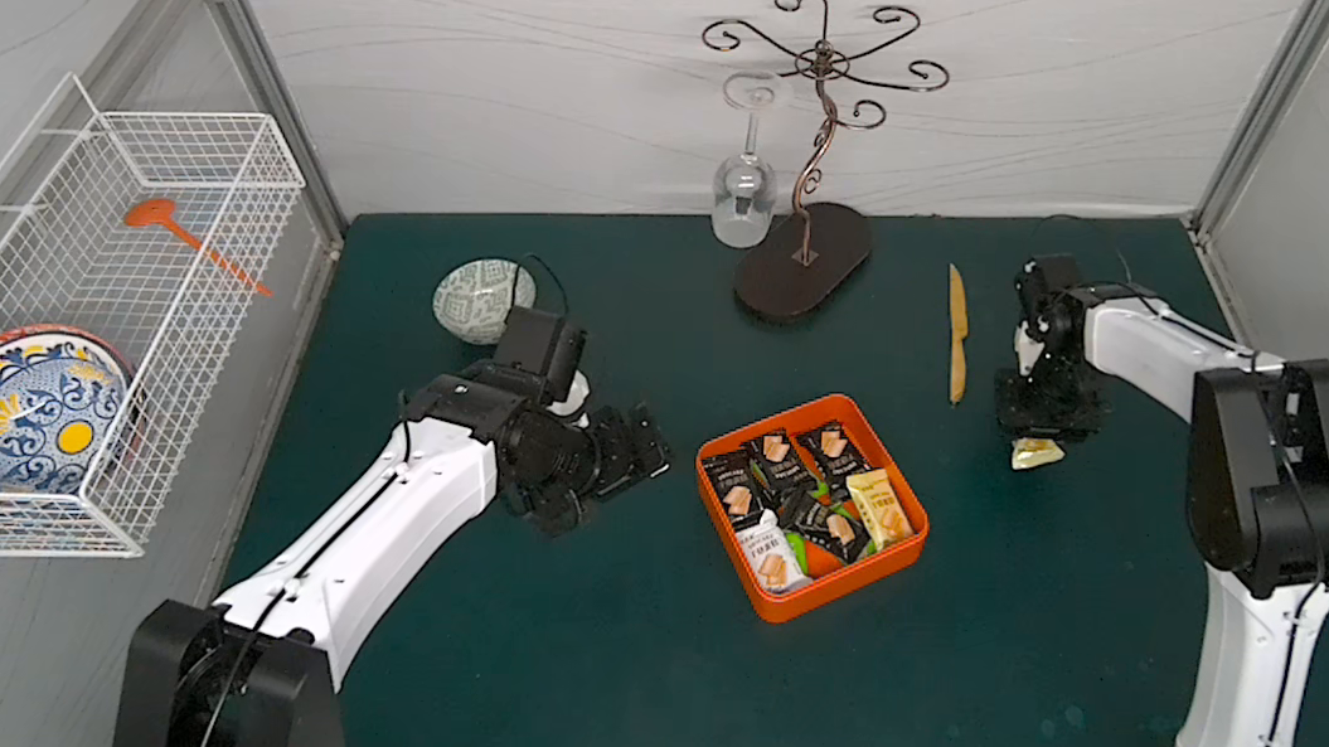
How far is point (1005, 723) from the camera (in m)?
0.834
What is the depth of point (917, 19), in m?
0.977
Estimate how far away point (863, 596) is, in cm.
89.7
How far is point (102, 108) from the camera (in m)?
0.771
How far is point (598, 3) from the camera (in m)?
1.005
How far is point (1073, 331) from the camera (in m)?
0.782
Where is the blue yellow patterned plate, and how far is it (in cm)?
(29, 411), 63.2 cm
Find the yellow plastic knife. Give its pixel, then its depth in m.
(959, 306), 1.144 m
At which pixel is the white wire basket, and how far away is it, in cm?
(43, 381), 63.4 cm
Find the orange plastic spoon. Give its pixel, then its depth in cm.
(150, 213), 79.3 cm
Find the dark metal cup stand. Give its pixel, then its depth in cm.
(813, 247), 116.6 cm
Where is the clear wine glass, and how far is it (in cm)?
(746, 193), 97.2 cm
